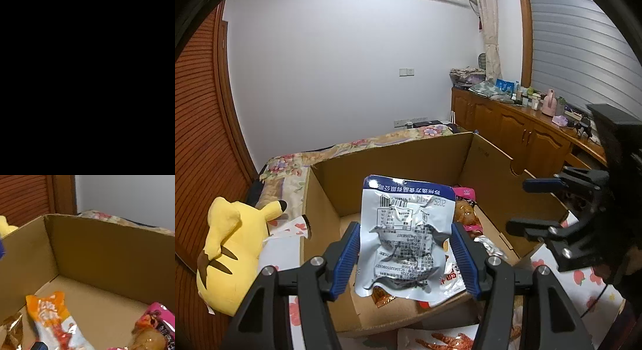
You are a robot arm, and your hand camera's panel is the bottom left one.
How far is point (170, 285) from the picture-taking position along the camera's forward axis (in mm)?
267

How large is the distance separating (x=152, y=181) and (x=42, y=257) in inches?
67.79

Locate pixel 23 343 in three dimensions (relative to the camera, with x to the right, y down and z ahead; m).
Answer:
(-0.096, 0.113, 0.268)

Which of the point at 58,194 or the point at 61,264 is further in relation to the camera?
the point at 58,194

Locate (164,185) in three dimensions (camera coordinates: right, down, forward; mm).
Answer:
(686, -740, 1693)

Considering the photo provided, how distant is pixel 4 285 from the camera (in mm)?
294

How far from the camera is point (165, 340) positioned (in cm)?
22.1

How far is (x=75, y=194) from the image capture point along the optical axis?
2.247 meters

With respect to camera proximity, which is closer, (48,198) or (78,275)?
(78,275)

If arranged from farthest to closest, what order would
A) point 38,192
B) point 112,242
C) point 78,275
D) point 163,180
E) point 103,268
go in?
point 163,180, point 38,192, point 78,275, point 103,268, point 112,242

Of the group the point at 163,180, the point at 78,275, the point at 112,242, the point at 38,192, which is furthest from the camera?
the point at 163,180

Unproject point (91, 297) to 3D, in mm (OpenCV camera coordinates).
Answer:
(7, 58, 334)

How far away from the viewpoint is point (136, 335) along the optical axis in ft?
0.822

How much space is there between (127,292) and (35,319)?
15.1cm

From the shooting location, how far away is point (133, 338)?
0.256 m

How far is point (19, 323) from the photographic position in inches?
11.25

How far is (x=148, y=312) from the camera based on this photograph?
26.2 cm

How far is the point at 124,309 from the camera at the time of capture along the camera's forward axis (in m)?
0.304

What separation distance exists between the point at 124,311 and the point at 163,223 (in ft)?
5.917

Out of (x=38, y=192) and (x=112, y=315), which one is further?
(x=38, y=192)

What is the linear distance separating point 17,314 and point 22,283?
0.165ft

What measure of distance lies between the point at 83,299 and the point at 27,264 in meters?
0.110

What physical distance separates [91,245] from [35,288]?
0.127 meters
